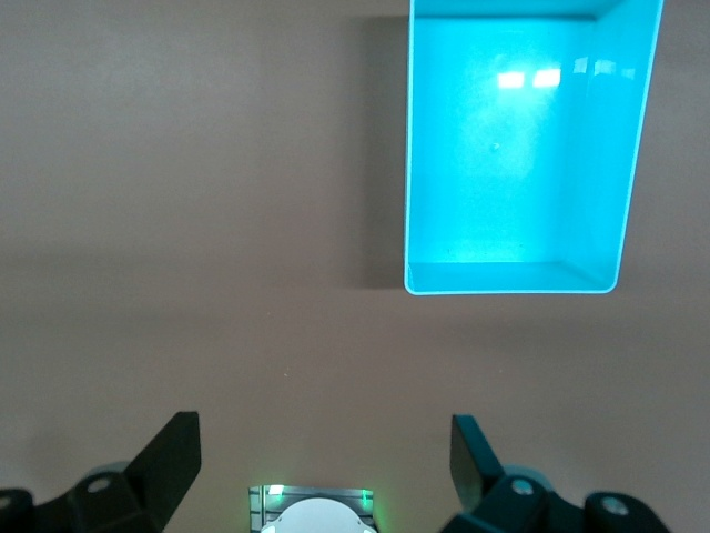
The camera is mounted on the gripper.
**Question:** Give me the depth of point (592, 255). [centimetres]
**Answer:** 52.0 cm from the camera.

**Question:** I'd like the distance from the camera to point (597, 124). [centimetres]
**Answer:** It's 50.6 cm away.

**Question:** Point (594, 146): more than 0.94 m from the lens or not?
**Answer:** no

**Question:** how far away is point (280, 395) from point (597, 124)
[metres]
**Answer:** My estimate is 0.550 m.

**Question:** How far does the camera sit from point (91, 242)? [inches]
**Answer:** It's 22.2 in away.

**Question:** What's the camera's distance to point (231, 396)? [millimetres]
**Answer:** 630 mm from the camera.

